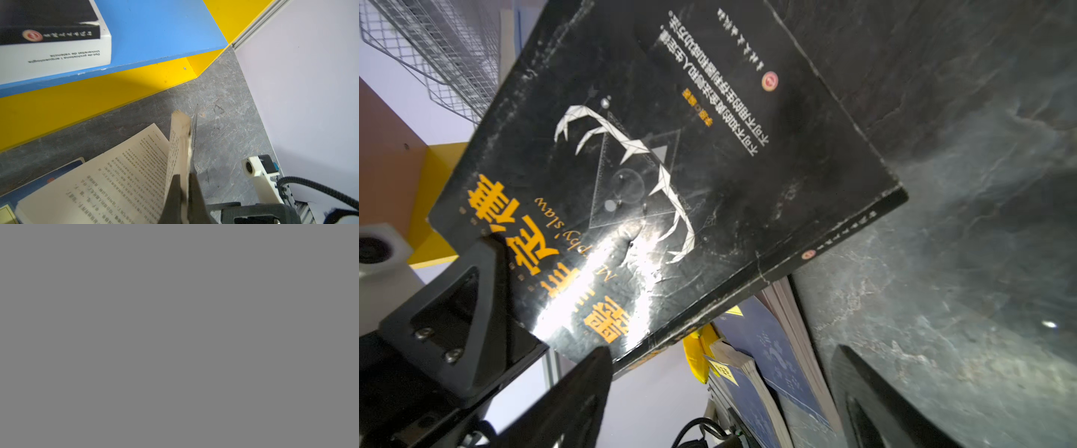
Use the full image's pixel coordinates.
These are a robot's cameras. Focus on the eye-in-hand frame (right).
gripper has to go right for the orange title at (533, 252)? No.
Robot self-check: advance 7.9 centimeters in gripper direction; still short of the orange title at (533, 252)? No.
